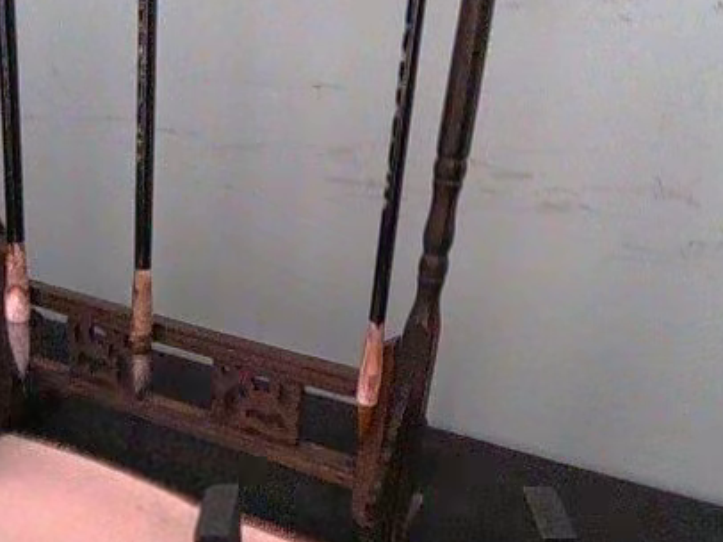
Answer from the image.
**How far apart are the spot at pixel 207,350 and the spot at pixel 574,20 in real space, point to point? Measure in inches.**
10.7

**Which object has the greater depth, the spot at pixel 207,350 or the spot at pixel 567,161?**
spot at pixel 567,161

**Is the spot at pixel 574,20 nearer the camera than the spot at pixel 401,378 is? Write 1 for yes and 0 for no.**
0

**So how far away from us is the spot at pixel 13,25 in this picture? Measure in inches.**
13.2

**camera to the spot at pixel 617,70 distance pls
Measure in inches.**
15.6

